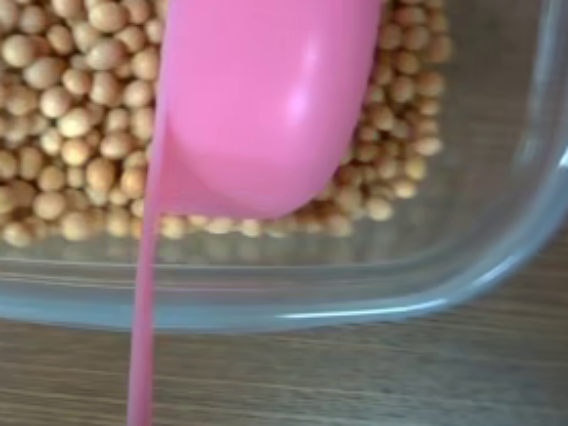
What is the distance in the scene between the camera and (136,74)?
14.9 centimetres

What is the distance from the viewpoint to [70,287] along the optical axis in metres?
0.127

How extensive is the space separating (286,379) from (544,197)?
10.6cm

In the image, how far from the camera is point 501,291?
8.95 inches

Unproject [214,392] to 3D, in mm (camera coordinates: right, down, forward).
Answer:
(-23, 57, 211)

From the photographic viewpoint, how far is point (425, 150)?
0.167 metres

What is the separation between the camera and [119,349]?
0.656ft

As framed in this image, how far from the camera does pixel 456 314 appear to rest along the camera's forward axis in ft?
0.739

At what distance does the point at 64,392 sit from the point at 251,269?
9.6 cm

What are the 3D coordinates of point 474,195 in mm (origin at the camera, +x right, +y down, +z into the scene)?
(39, -4, 153)

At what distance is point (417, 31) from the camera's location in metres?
0.164

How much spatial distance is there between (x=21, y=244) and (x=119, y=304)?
0.025 m

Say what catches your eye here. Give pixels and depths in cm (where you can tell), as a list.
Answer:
- pink scoop [275,48]: 10.8 cm
- clear container [165,293]

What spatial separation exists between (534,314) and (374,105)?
0.341 feet

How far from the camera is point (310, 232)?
0.156 metres
